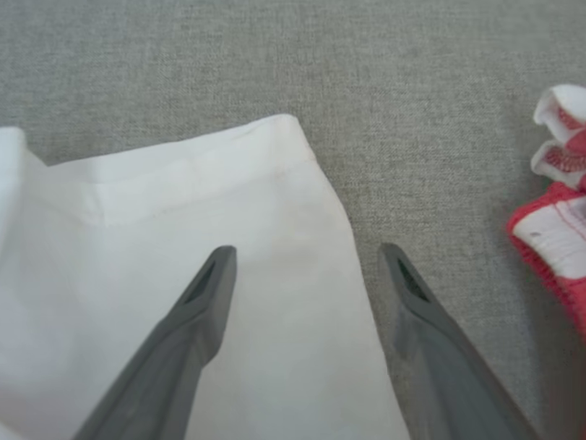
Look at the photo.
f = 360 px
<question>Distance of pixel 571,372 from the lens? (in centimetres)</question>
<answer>The depth is 9.8 cm.</answer>
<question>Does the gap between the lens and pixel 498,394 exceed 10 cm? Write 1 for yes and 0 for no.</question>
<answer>0</answer>
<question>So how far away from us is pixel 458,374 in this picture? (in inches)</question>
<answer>Somewhere near 2.5 in.</answer>
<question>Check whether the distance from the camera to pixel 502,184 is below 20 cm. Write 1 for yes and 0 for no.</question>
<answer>1</answer>
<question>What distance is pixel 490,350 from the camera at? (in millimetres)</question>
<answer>101 mm.</answer>
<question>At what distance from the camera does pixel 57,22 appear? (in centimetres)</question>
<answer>Approximately 14.5 cm.</answer>
